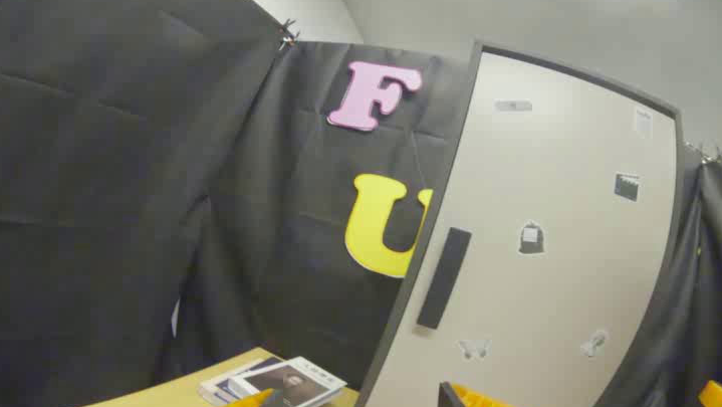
Q1. does the shut cabinet door at (534, 274) exceed 0.2 metres in distance from the camera
A. No
B. Yes
A1. B.

Q2. Please estimate how far the shut cabinet door at (534, 274) lies from the point at (523, 155).
A. 0.20 metres
B. 0.70 metres
C. 0.46 metres
D. 0.30 metres
A2. A.

Q3. Range to the point at (363, 288)?
A. 1.95 metres
B. 1.02 metres
C. 3.73 metres
A3. B.

Q4. Seen from the camera, which is farther off, the point at (127, 329) or the point at (185, 322)?
A. the point at (185, 322)
B. the point at (127, 329)
A4. A.

Q5. How far back from the lens is the point at (371, 71)?
A. 1.95 metres
B. 0.48 metres
C. 1.22 metres
D. 0.77 metres
A5. C.

Q6. Depth of the point at (523, 155) from the viewer?
A. 0.25 metres
B. 1.26 metres
C. 0.43 metres
D. 0.74 metres
A6. C.

Q7. Identify the one closer to the camera: the point at (406, 230) or the point at (109, 118).
A. the point at (109, 118)
B. the point at (406, 230)
A7. A.

